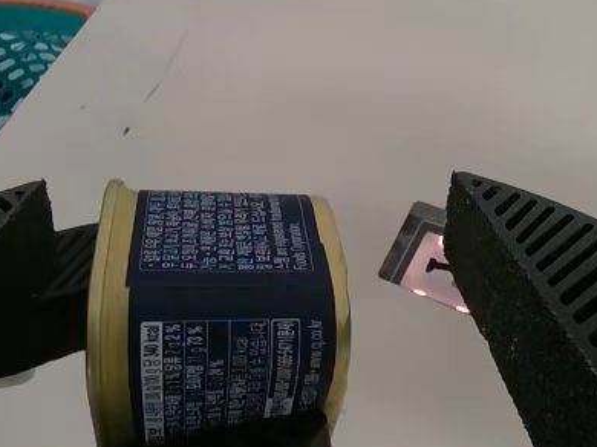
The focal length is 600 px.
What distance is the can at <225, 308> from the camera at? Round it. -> 5 in.
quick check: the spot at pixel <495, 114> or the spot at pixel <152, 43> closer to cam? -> The spot at pixel <495, 114>.
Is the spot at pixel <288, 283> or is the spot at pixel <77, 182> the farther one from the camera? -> The spot at pixel <77, 182>.
